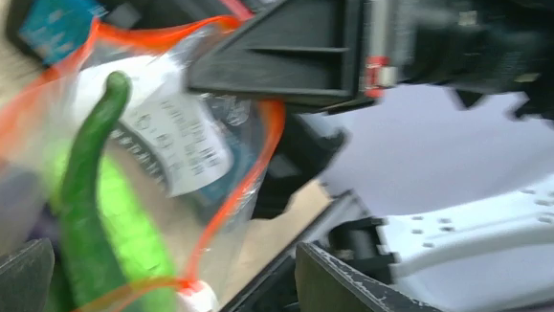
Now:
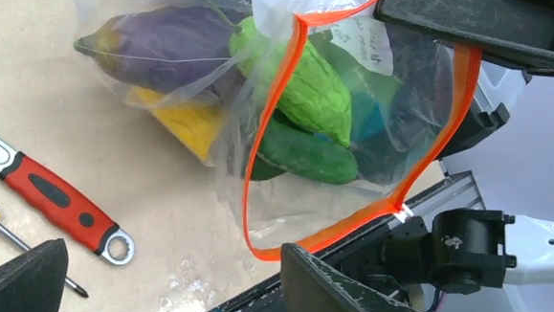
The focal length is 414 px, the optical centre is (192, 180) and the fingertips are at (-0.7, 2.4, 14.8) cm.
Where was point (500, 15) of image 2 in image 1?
[283, 71]
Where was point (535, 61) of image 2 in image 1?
[319, 101]
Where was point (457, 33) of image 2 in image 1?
[254, 90]
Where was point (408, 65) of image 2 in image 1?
[227, 122]
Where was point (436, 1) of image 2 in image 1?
[231, 69]
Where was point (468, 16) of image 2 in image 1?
[259, 76]
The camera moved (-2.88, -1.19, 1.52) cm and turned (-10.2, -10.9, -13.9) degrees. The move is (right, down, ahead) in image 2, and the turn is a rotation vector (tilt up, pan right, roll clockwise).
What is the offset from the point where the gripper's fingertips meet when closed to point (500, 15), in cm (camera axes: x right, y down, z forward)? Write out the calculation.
In image 1: (283, 71)
Lens distortion: small
With the camera's turn undone = (283, 71) rotated by (10.2, 10.9, 13.9) degrees = (416, 16)
Parallax in x = 416 - 500 = -84 px
Pixels from centre = 416 - 192 = 224 px
Depth = (focal length * move right - pixels from centre * move ahead) / parallax = (414 * (-2.88) - 224 * 1.52) / (-84) = (-1192.32 - 340.48) / (-84) = -1532.8 / (-84) = 18.2 cm
Right of the camera: about 13.7 cm
Down from the camera: about -7.4 cm
From the fingertips = (right, down, depth) - fingertips = (13.7, -7.4, 18.2) - (-0.7, 2.4, 14.8) = (14.4, -9.8, 3.4) cm
Between the fingers? no
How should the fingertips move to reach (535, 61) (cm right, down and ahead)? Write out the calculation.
In image 1: (319, 101)
Lens distortion: small
With the camera's turn undone = (319, 101) rotated by (10.2, 10.9, 13.9) degrees = (448, 59)
Parallax in x = 448 - 535 = -87 px
Pixels from centre = 448 - 192 = 256 px
Depth = (focal length * move right - pixels from centre * move ahead) / parallax = (414 * (-2.88) - 256 * 1.52) / (-87) = (-1192.32 - 389.12) / (-87) = -1581.44 / (-87) = 18.2 cm
Right of the camera: about 15.3 cm
Down from the camera: about -5.3 cm
From the fingertips = (right, down, depth) - fingertips = (15.3, -5.3, 18.2) - (-0.7, 2.4, 14.8) = (16.0, -7.7, 3.4) cm
Between the fingers? no
